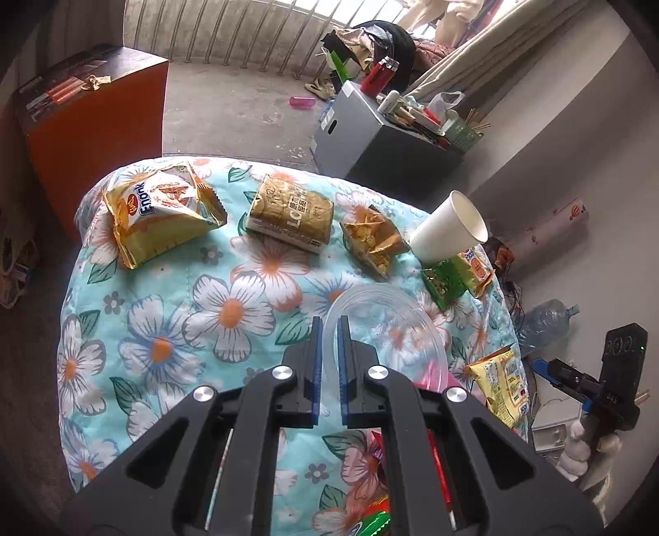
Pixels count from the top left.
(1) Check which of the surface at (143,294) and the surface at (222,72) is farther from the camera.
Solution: The surface at (222,72)
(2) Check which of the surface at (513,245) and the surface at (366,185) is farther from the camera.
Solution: The surface at (513,245)
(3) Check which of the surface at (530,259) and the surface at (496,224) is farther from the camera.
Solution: The surface at (496,224)
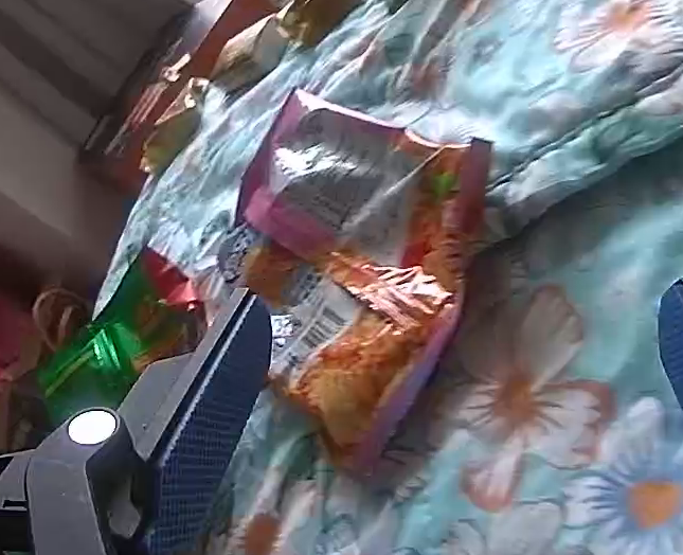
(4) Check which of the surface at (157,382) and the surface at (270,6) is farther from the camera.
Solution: The surface at (270,6)
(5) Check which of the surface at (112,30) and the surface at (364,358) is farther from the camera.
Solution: The surface at (112,30)
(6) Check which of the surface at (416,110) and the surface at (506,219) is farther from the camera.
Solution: The surface at (416,110)
